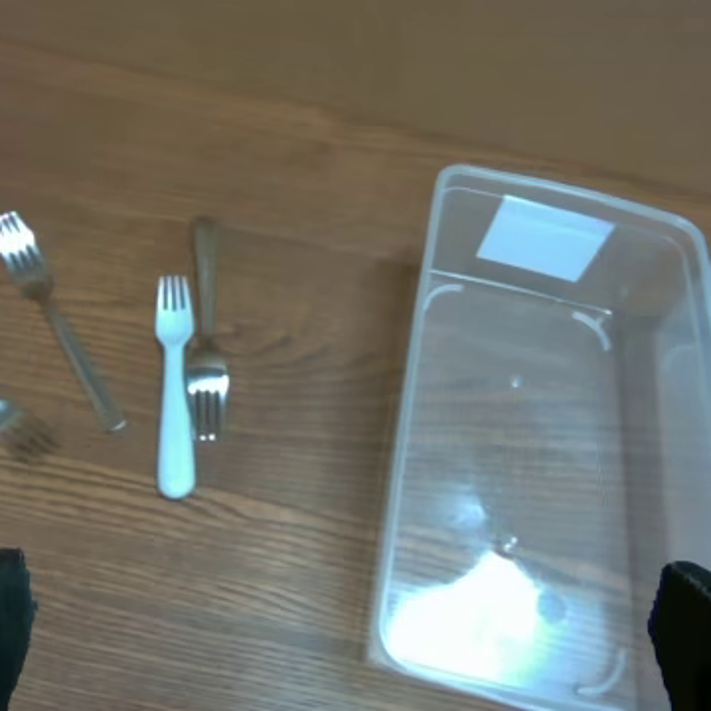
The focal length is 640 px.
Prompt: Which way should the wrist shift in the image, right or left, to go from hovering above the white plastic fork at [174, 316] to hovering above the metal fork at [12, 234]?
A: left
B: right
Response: A

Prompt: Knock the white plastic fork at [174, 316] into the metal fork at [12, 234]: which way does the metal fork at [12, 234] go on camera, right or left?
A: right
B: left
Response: B

